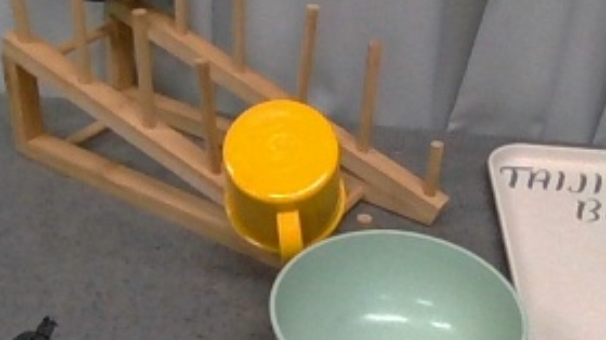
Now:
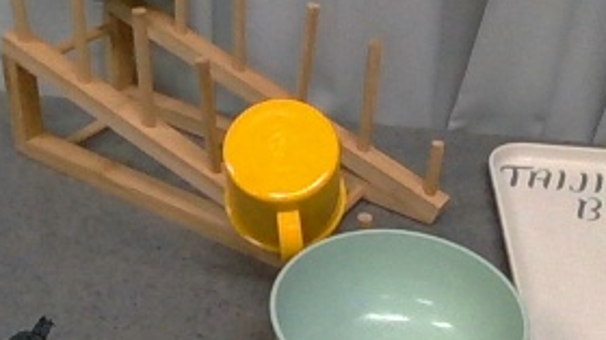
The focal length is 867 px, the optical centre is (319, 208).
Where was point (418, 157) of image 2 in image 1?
[418, 158]
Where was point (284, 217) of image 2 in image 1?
[284, 218]
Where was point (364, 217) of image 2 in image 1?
[364, 218]
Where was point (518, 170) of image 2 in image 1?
[517, 170]
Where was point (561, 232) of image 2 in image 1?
[560, 233]
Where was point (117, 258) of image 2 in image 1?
[117, 259]
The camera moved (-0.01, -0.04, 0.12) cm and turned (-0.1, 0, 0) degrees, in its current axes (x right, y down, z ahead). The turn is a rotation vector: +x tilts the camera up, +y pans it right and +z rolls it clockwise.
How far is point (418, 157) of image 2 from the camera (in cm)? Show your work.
In image 1: (418, 158)
Lens distortion: small
With the camera's turn undone = (418, 158) rotated by (0.1, 0, 0) degrees = (418, 156)
Shift in y = 156 - 157 = -1 px, too small to triangulate
Depth: about 71.5 cm
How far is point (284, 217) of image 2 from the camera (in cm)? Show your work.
In image 1: (284, 218)
Lens distortion: small
With the camera's turn undone = (284, 218) rotated by (0.1, 0, 0) degrees = (284, 216)
Shift in y = 216 - 217 = -1 px, too small to triangulate
Depth: about 49.4 cm
